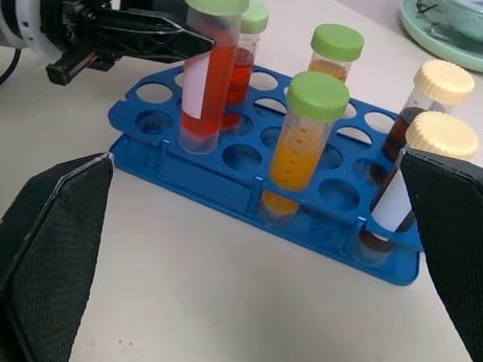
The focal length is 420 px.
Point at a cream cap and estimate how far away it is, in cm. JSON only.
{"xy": [443, 81], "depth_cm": 25.5}
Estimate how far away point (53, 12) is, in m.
0.240
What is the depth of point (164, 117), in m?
0.306
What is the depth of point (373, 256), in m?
0.275
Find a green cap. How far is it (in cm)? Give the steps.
Pixel: (318, 96)
Edges: (290, 86), (346, 105)
Size in the image = sqrt((346 - 290)^2 + (105 - 86)^2) = 59 px
True size: about 3.2 cm
Distance from the camera = focal length * true size / size in the image = 420 * 3.2 / 59 = 22.8 cm
